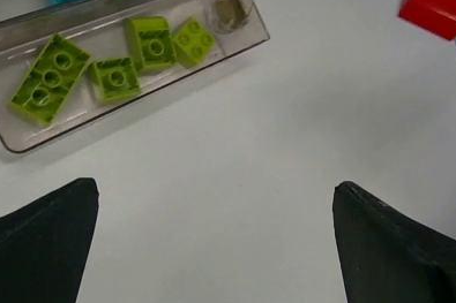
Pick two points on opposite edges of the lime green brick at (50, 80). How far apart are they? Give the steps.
Physical size ≈ 3.1 cm
Endpoints: (31, 68), (69, 92)
Size in pixels = √((69 - 31)² + (92 - 68)²) = 45 px
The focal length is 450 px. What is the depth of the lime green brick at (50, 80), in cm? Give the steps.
Depth = focal length · physical size / size in pixels = 450 · 3.1 / 45 = 31.0 cm
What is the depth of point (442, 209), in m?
0.583
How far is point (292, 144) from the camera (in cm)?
46.6
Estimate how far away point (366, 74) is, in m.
0.542
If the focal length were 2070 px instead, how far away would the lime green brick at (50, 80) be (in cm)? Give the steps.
Depth = focal length · physical size / size in pixels = 2070 · 3.1 / 45 = 142.6 cm
